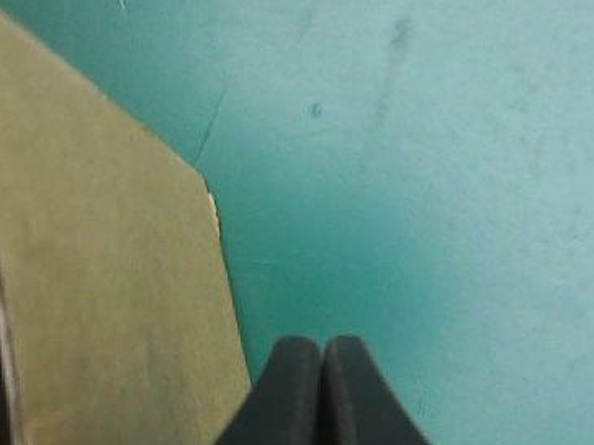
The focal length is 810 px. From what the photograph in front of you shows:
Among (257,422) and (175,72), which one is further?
(175,72)

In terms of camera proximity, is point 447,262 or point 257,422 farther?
point 447,262

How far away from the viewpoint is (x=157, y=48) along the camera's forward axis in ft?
0.879

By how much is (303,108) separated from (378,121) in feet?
0.083

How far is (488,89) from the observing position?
26.1cm

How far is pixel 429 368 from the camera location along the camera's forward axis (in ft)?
0.872

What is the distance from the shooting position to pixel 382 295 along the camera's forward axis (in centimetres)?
26.6

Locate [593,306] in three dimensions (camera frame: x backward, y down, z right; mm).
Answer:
(-261, 27, 95)

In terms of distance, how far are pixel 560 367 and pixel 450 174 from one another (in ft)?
0.234

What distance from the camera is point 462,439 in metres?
0.266

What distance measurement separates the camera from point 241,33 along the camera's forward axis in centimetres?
26.6

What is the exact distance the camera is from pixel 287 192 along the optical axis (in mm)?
267

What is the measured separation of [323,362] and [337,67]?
169 mm

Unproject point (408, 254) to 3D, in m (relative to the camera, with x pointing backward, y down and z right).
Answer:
(-0.265, 0.010, 0.037)

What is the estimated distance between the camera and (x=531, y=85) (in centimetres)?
26.0

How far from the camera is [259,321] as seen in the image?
0.269m

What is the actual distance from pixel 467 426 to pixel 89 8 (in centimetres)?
18.5

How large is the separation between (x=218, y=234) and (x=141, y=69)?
0.200 feet

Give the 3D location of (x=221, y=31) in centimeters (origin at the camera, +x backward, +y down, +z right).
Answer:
(-26.6, -6.3, -2.5)

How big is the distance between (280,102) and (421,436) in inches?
7.35
